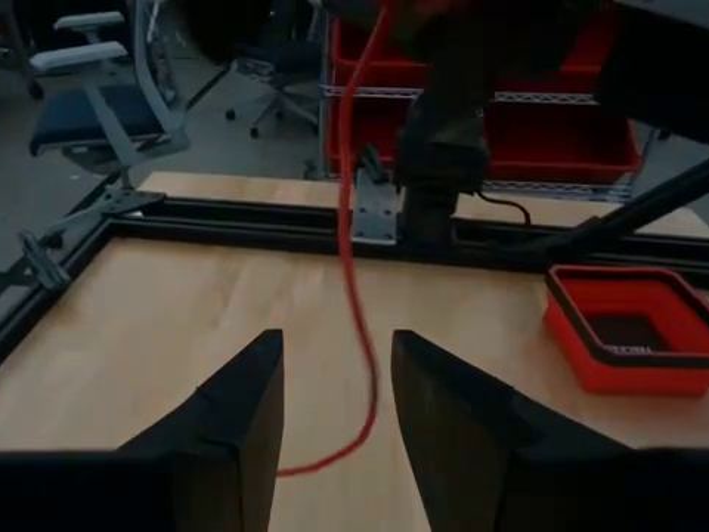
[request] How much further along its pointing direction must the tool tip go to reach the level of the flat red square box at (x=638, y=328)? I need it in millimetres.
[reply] 284
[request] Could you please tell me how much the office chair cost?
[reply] I'm afraid I can't tell its price from the photo.
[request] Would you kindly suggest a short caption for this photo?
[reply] Robot gripper above a wooden workbench
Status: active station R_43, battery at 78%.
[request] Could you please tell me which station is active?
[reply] R_43
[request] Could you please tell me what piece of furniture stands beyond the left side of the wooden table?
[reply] An office chair
